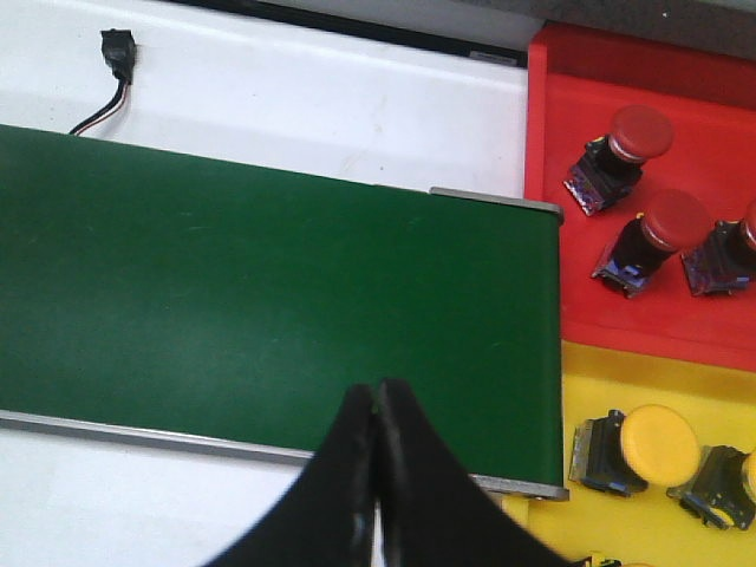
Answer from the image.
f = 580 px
- Which side of the image, left or right, is farther from the yellow button at (659, 443)?
A: left B: right
- A: left
- For the part of the yellow tray at (644, 528) to be kept by the crop, which half of the frame should be trimmed off, right or left?
A: right B: left
- B: left
